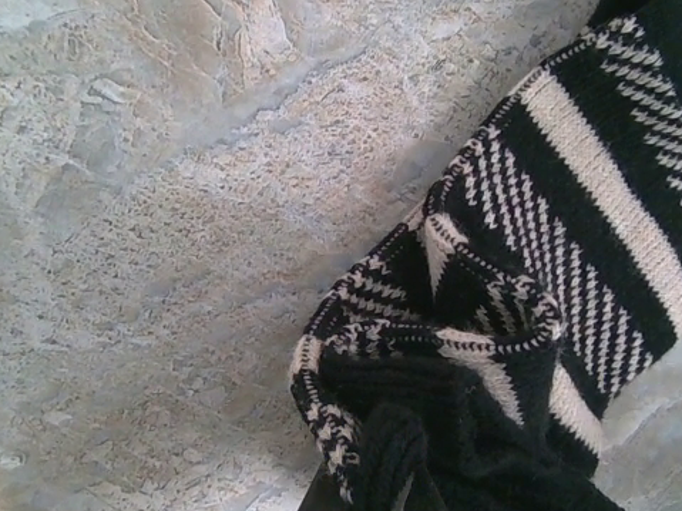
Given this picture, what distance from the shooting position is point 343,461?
0.253 ft

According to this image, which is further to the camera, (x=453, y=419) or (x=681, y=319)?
(x=681, y=319)

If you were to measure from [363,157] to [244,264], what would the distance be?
3.3 centimetres

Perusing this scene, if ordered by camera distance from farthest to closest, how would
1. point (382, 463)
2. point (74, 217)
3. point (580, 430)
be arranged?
point (580, 430)
point (74, 217)
point (382, 463)

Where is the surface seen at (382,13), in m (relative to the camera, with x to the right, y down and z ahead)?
(0.008, -0.049, 0.114)

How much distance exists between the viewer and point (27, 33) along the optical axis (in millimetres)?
94

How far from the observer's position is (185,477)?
0.370ft

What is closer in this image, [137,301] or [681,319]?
[137,301]

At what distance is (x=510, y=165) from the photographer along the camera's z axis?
11.6 centimetres

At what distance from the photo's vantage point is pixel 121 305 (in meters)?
0.105

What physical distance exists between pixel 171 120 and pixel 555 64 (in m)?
0.077

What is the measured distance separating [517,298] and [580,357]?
1.77 inches

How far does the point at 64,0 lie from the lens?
0.096 meters

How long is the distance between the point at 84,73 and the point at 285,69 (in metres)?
0.035

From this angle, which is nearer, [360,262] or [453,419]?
[453,419]

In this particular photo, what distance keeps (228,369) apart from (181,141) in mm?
45

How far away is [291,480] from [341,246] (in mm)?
52

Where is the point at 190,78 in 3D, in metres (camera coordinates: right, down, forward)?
(-0.027, -0.032, 0.104)

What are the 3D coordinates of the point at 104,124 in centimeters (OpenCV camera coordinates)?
(-4.1, -2.3, 10.0)

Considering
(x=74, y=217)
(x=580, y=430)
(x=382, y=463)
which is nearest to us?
(x=382, y=463)

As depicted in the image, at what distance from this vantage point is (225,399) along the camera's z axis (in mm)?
113

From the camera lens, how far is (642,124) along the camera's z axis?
0.396 feet

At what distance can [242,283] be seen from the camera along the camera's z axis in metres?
0.112
